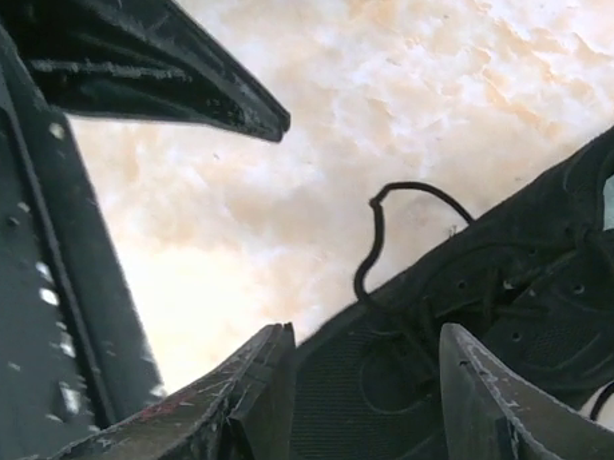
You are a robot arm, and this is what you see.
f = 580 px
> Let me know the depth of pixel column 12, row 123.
That's 410mm.
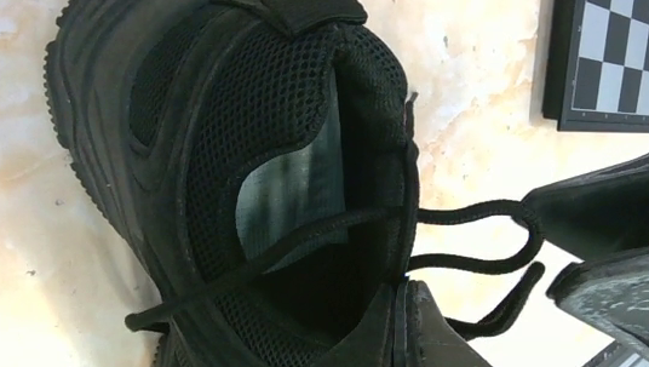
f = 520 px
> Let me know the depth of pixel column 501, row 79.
That's 333mm.
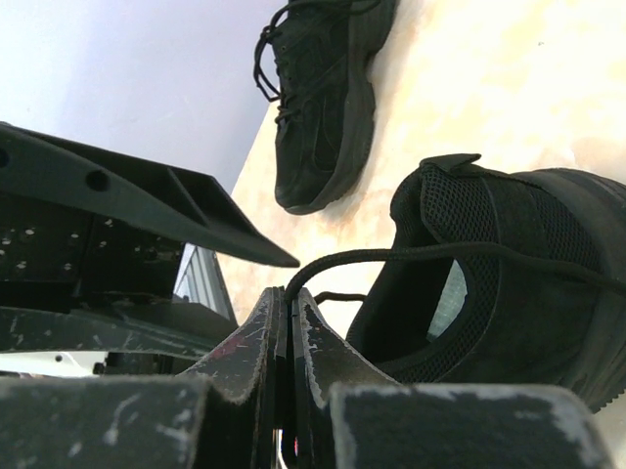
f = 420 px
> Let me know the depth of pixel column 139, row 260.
That's 197mm.
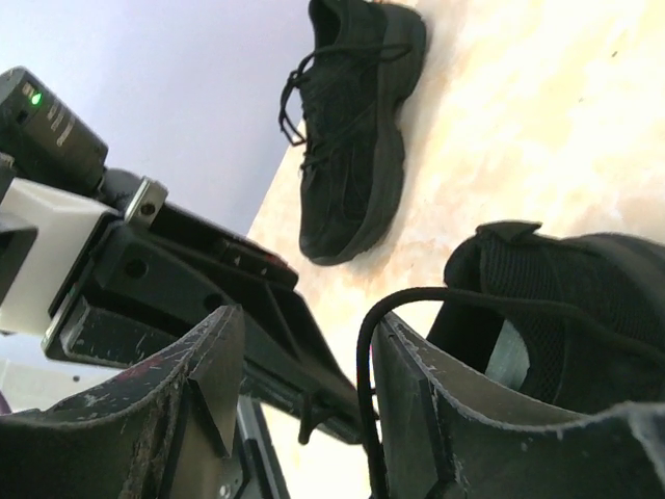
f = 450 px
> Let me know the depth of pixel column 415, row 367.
That's 93mm.
